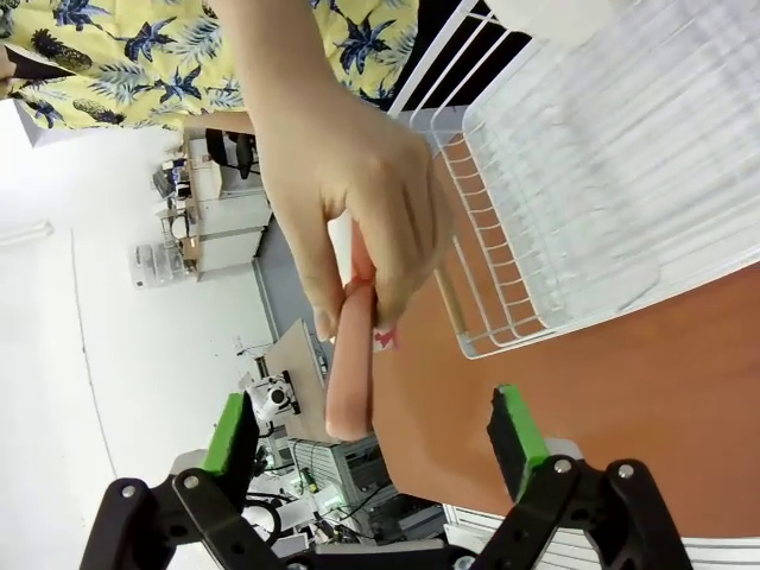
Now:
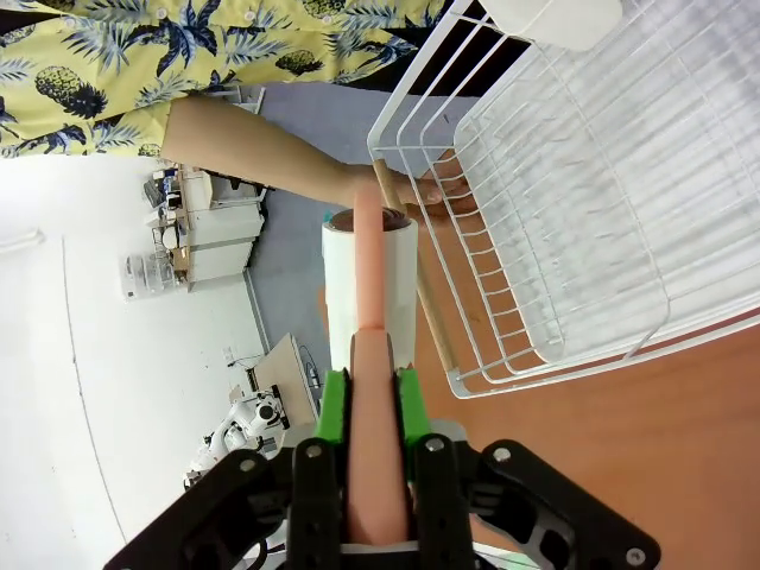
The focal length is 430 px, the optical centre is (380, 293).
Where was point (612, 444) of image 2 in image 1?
[611, 405]
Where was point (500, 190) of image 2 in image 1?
[505, 170]
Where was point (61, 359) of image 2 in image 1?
[70, 348]
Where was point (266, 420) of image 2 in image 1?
[277, 405]
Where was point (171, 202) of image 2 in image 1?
[180, 192]
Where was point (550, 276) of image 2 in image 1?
[552, 248]
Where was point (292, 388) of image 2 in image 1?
[303, 374]
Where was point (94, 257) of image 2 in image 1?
[103, 247]
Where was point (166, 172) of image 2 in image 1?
[175, 163]
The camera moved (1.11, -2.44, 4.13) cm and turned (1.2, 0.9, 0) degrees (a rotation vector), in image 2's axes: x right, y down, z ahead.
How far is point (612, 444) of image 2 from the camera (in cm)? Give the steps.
Same point in image 1: (611, 405)
Lens distortion: too large to triangulate
Depth: about 40.6 cm
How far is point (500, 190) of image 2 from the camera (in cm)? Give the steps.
Same point in image 1: (505, 170)
Lens distortion: too large to triangulate
Depth: about 49.7 cm
